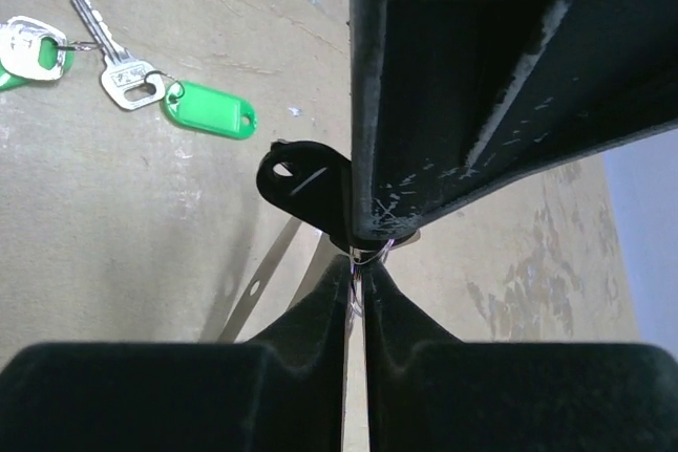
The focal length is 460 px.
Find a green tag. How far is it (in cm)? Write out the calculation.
Pixel: (205, 109)
Endpoints: (165, 97), (255, 125)
Apparent size = √((255 − 165)² + (125 − 97)²) = 94 px
True size ≈ 4.6 cm
Distance from the camera = focal length × true size / apparent size = 460 × 4.6 / 94 = 22.5 cm
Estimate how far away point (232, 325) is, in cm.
21.5
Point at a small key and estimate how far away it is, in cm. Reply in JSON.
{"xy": [127, 74], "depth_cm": 20.1}
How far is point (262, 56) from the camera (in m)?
0.26
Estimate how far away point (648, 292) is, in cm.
58.3
